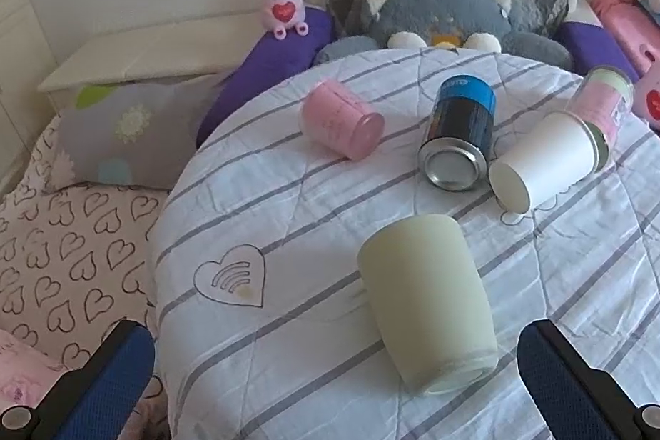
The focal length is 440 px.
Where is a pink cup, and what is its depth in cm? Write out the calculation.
Pixel: (336, 118)
Edge pixels: (306, 97), (375, 146)
Span in pixels = sqrt((375 - 306)^2 + (146 - 97)^2) = 85 px
True span: about 8.6 cm
Depth = focal length * true span / span in pixels = 440 * 8.6 / 85 = 44.5 cm
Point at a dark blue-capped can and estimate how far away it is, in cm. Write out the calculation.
Pixel: (451, 157)
Edge pixels: (428, 128), (491, 137)
Span in pixels = sqrt((491 - 428)^2 + (137 - 128)^2) = 64 px
True span: about 5.8 cm
Depth = focal length * true span / span in pixels = 440 * 5.8 / 64 = 39.9 cm
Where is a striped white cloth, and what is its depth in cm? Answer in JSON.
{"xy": [292, 415], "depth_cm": 27.4}
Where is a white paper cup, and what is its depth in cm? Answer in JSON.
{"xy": [558, 151], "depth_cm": 34.7}
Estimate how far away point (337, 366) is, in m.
0.295
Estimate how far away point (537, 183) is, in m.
0.342
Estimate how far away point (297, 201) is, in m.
0.417
